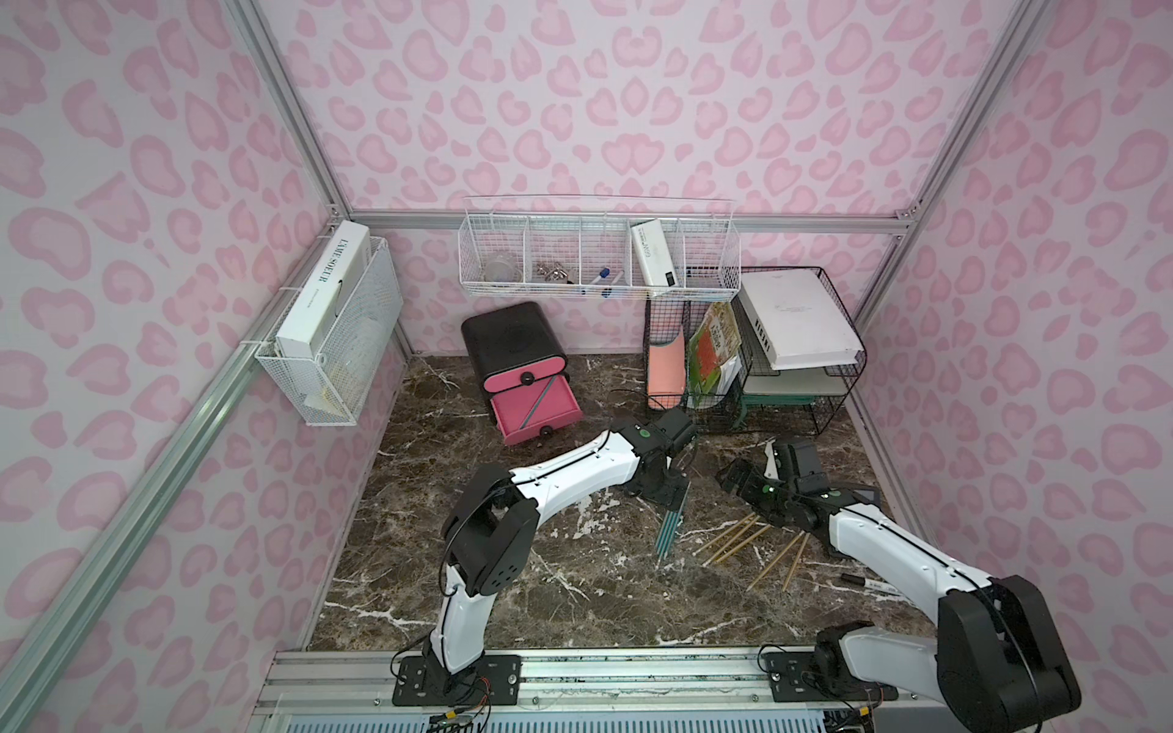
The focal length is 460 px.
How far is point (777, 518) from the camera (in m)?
0.759
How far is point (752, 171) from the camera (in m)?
0.916
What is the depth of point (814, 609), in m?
0.821
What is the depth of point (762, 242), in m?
1.033
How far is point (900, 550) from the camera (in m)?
0.520
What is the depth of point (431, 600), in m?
0.839
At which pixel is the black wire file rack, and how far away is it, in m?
(698, 362), 1.110 m
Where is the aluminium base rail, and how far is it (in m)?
(364, 683), 0.763 m
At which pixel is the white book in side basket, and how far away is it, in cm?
(317, 308), 69.4 cm
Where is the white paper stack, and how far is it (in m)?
(802, 325), 0.937 m
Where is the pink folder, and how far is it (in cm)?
(666, 364), 111.2 cm
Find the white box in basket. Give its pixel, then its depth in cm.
(656, 260), 93.5 cm
